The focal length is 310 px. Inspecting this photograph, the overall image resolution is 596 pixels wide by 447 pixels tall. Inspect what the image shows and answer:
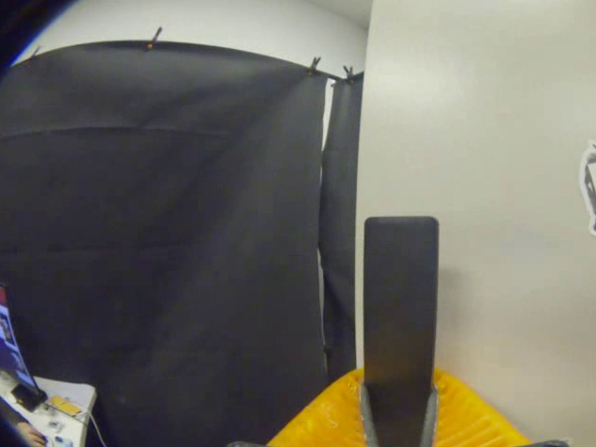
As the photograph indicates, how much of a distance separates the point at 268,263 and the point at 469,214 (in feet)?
1.380

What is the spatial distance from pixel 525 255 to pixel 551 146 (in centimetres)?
6.8

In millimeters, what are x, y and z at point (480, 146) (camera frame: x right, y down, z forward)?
(95, -52, 138)

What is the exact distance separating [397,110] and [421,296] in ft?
0.460

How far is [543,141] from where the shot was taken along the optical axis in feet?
0.366

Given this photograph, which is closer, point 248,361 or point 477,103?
point 477,103

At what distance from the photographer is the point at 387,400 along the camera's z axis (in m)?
0.109

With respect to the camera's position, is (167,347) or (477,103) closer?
(477,103)

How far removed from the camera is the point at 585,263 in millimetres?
90

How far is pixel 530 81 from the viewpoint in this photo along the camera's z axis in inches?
4.66

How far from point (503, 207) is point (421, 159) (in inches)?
2.32

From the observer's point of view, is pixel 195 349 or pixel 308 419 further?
pixel 195 349

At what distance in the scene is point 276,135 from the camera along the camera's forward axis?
571 mm

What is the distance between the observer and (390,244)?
0.119 m

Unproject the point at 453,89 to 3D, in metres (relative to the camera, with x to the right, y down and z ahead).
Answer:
(0.088, -0.100, 0.154)

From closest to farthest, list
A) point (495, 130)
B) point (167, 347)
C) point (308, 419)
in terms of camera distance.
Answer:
1. point (308, 419)
2. point (495, 130)
3. point (167, 347)

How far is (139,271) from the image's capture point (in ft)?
1.436

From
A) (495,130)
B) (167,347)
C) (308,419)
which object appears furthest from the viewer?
(167,347)

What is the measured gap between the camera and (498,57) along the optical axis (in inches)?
5.28

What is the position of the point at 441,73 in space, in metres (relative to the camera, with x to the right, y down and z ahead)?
(0.084, -0.118, 0.162)

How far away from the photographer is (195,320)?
1.496 feet

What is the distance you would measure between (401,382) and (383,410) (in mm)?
19

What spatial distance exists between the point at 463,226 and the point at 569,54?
0.151m
